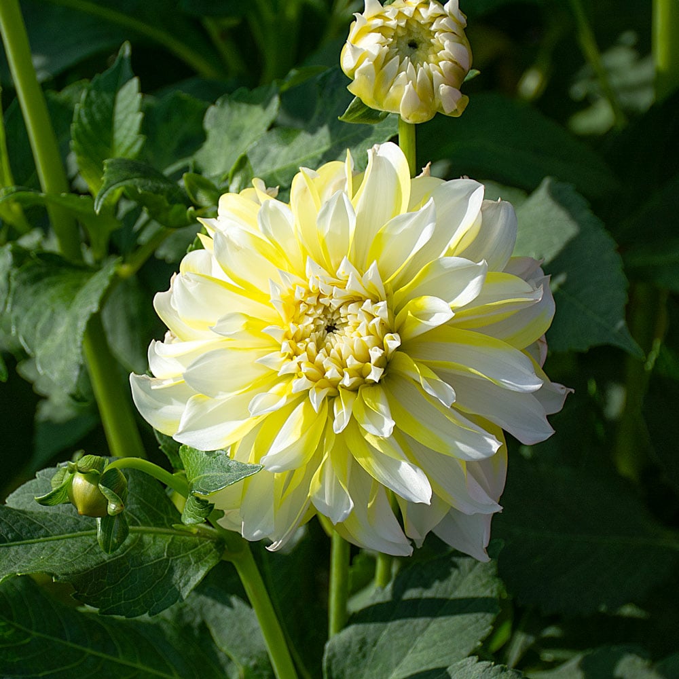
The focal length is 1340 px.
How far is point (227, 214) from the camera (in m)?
0.51
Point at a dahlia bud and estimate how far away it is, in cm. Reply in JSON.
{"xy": [88, 487], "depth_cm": 45.9}
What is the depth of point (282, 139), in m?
0.61
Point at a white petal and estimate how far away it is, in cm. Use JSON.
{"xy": [445, 282], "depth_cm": 48.3}
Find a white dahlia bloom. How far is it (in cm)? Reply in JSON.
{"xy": [358, 354], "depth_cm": 49.6}
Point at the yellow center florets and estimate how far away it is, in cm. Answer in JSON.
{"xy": [334, 332], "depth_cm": 50.3}
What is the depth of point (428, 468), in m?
0.49
